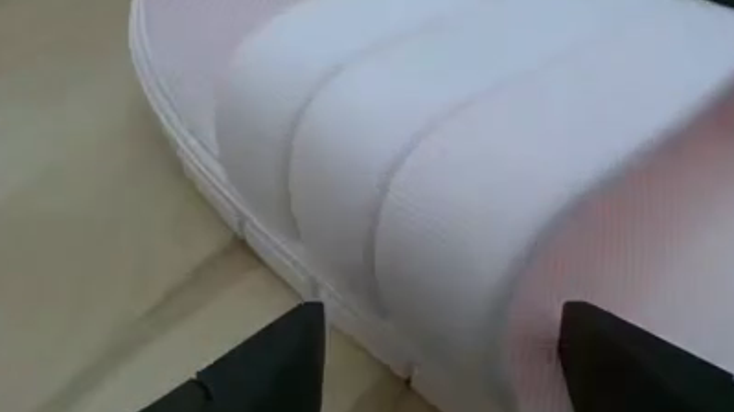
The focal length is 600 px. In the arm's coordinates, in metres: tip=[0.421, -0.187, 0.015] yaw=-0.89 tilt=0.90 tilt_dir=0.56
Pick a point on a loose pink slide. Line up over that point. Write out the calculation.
Loose pink slide: at (538, 206)
Going straight down, the gripper lands at: (450, 333)
Error right in the picture ≈ 0.006 m
Error up in the picture ≈ 0.007 m
Picture right, in the arm's axes = (cos(yaw), sin(yaw)) = (cos(-0.89), sin(-0.89)) = (0.629, -0.777)
Picture up, in the arm's axes = (-sin(yaw), cos(yaw)) = (0.777, 0.629)
Move = error right × picture right + error up × picture up = 0.006 × (0.629, -0.777) + 0.007 × (0.777, 0.629) = (0.009, 0.000) m
Goal = tip + move = (0.421, -0.187) + (0.009, 0.000) = (0.430, -0.187) m
Distance to move = √(0.009² + 0.000²) = 0.009 m
Lined up before the move (within 0.02 m)? 0.009 < 0.02, so yes
